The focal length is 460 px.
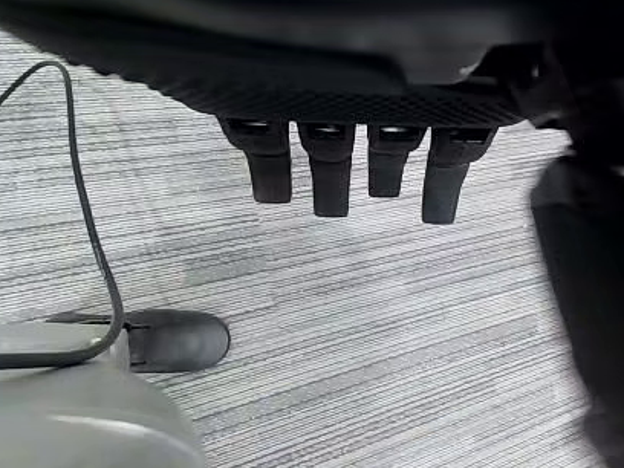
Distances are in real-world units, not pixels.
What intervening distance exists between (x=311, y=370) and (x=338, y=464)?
127 mm

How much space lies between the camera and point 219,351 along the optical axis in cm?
58.6

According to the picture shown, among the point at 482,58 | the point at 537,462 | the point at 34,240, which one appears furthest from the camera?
the point at 537,462

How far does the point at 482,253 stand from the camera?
67.3cm

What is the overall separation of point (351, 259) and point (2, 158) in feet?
1.363

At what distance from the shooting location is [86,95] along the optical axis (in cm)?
59.0

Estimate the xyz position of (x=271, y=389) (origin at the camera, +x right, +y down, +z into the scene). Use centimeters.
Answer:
(-4.7, 19.3, 61.2)

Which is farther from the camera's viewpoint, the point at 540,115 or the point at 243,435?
the point at 243,435

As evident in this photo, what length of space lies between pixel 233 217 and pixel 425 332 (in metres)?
0.308

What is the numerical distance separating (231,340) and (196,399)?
0.251 feet

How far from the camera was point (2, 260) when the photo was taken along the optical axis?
573 millimetres

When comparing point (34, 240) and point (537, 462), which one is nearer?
point (34, 240)

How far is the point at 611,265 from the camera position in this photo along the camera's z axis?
0.080m

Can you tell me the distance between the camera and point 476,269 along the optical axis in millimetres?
671

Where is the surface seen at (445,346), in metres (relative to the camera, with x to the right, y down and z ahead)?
(0.193, 0.162, 0.658)

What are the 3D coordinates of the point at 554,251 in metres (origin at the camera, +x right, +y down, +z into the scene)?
(0.051, 0.004, 0.092)

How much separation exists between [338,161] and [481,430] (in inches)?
25.46

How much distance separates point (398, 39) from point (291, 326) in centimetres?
57.9

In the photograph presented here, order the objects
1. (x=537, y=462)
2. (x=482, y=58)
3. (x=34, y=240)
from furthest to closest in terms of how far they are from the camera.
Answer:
(x=537, y=462), (x=34, y=240), (x=482, y=58)

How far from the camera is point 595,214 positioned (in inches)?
3.08

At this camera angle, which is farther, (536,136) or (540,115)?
(536,136)

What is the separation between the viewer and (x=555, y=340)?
695mm

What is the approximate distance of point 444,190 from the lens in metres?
0.166
